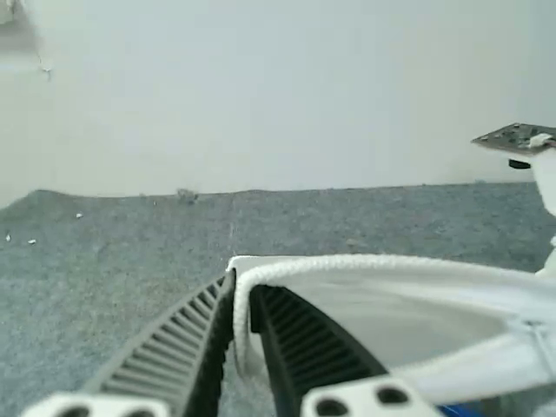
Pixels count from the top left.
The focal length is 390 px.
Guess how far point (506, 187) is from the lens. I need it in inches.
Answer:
23 inches.
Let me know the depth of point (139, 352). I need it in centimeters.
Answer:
9 centimeters.
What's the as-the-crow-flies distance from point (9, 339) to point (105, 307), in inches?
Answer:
4 inches.
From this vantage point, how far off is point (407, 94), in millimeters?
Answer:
567 millimeters.
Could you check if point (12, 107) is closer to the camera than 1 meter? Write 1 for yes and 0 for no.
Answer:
1
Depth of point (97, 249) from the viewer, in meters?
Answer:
0.56 meters.
